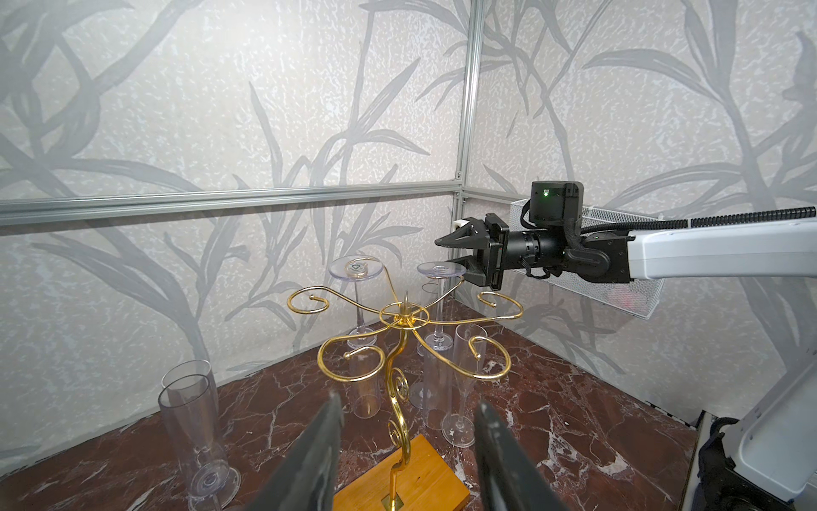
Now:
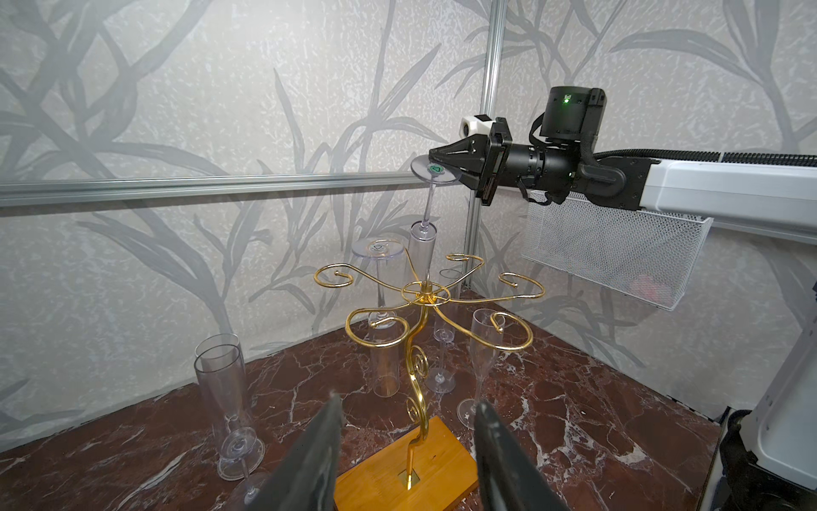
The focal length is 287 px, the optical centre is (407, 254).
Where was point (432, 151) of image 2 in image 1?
moved
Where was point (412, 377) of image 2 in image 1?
[393, 399]
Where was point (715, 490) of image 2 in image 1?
[693, 496]
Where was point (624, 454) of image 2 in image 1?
[606, 464]
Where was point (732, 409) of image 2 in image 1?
[707, 413]
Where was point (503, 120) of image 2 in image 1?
moved
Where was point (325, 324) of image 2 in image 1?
[307, 340]
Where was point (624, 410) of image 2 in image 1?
[606, 418]
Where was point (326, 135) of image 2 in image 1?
[305, 148]
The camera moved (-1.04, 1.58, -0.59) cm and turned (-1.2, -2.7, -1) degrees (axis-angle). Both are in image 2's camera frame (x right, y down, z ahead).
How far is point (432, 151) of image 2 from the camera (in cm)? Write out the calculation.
In image 1: it moved, so can't triangulate
Estimated depth ≈ 41.1 cm
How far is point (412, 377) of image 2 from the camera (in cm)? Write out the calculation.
In image 1: (393, 399)
Lens distortion: small, but non-square pixels can throw off triangulation
Estimated depth ≈ 38.5 cm
